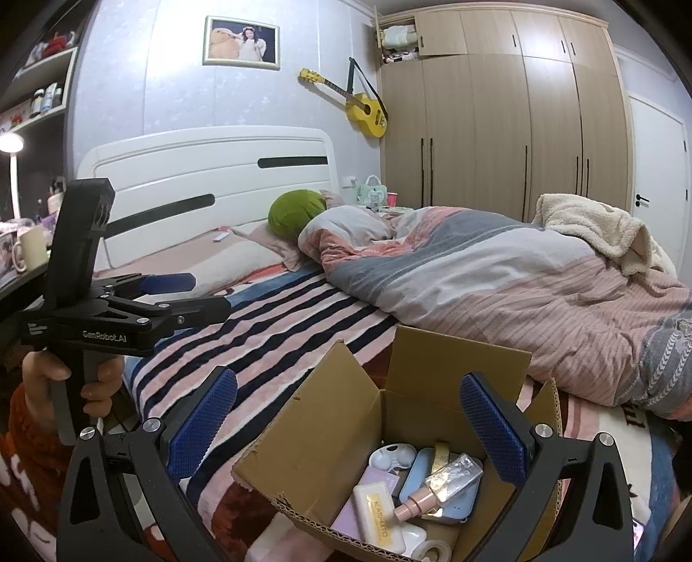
(1) Which lies at the greater depth: the open cardboard box at pixel x=312, y=454 or the white headboard at pixel x=208, y=173?
Solution: white headboard
(2) Has the cream bar box at pixel x=379, y=515 got more than 30 centimetres of space between it and the camera?
Solution: No
(3) What's farther from the viewpoint: point x=439, y=280 or the light blue case at pixel x=420, y=476?
Solution: point x=439, y=280
(4) Check which of point x=520, y=298 and the white round case at pixel x=392, y=456 is farther from the camera.
Solution: point x=520, y=298
(5) What depth would a depth sensor at the camera report for point x=219, y=236 (centimeters)?
Solution: 93.4
(6) For the log: distance between the cream bar box at pixel x=379, y=515 and the light blue case at pixel x=420, y=476 (centimeters)?
Solution: 6.8
